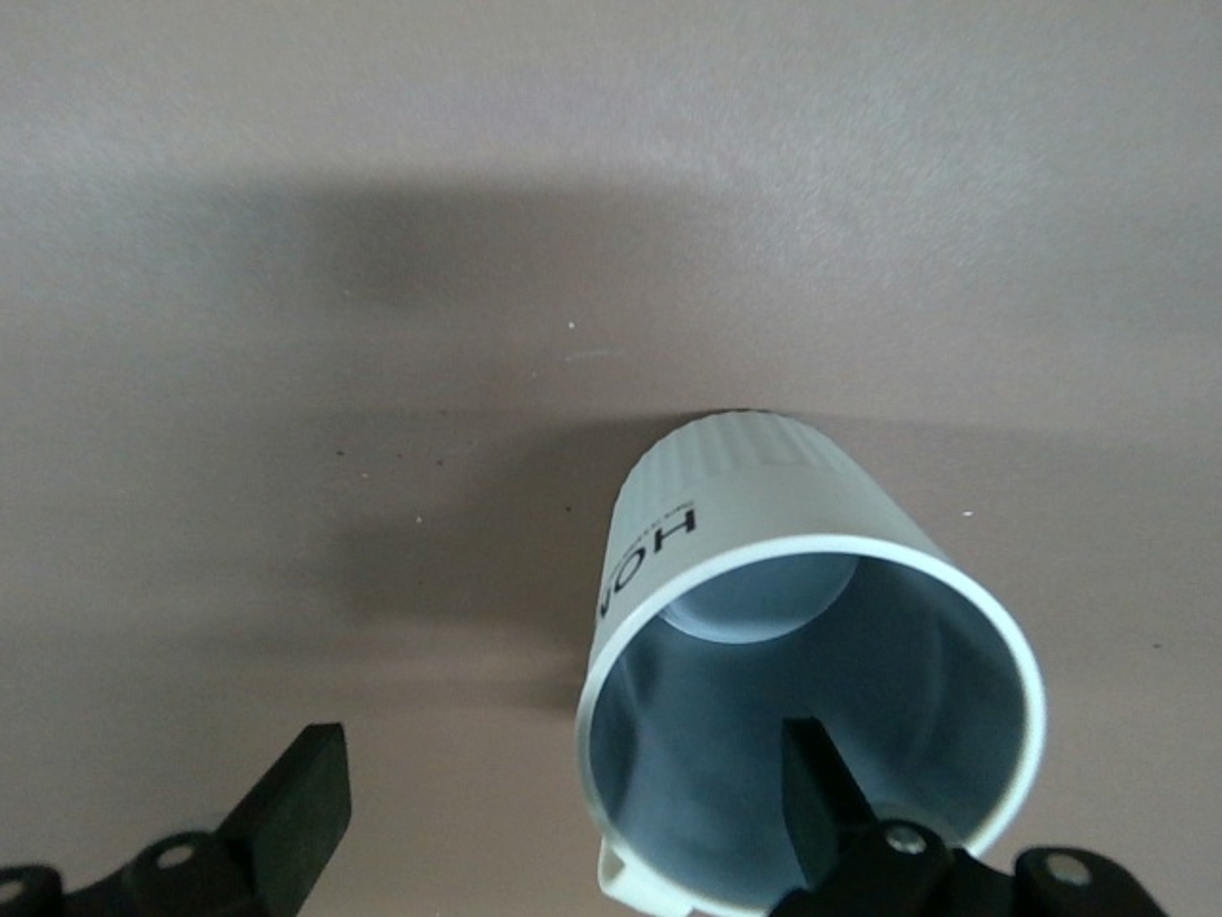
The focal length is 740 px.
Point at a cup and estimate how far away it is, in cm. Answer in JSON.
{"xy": [774, 593], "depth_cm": 21.6}
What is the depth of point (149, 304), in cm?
19.8
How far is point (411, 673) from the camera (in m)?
0.233
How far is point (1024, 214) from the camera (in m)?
0.181
